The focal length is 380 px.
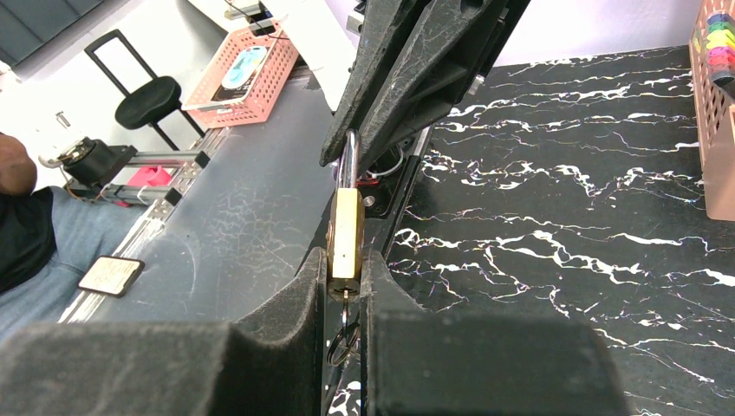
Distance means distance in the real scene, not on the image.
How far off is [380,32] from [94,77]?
220.5cm

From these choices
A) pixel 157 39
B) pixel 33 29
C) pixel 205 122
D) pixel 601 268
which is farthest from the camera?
pixel 157 39

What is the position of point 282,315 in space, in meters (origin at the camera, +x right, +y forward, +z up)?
(-0.018, 0.080, -0.022)

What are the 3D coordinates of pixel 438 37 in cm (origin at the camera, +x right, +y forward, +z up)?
(2.7, 14.3, 6.7)

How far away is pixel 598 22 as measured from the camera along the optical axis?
0.601m

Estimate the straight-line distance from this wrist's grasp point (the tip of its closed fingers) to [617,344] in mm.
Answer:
328

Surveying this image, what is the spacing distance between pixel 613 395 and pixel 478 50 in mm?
168

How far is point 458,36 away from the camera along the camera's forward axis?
143 millimetres

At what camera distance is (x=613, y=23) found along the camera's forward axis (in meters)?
0.594

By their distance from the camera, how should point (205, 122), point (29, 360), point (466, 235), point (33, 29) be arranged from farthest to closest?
1. point (33, 29)
2. point (205, 122)
3. point (466, 235)
4. point (29, 360)

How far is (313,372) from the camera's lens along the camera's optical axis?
0.086m

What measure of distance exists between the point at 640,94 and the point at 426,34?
522 millimetres

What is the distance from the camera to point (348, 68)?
466 millimetres

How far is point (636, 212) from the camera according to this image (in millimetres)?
415

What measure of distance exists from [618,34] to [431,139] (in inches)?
13.65

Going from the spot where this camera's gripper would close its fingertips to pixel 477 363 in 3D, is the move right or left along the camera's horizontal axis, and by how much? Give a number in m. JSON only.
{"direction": "right", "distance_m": 0.017}

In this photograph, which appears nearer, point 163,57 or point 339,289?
point 339,289

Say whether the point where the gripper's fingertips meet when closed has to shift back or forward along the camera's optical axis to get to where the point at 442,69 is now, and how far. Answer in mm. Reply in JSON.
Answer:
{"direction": "forward", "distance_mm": 23}

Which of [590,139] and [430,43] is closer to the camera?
[430,43]

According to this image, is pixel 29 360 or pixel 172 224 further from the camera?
pixel 172 224

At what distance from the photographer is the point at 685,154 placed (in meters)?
0.436

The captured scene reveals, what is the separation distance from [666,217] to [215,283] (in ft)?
1.986

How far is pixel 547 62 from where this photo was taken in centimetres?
62.6

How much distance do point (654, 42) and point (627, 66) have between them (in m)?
0.063

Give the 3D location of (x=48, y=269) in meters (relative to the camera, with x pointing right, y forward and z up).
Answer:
(-0.733, 0.850, -0.131)

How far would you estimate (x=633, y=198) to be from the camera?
16.83 inches

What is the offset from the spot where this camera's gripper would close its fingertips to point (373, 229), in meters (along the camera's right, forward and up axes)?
(0.015, 0.391, -0.007)
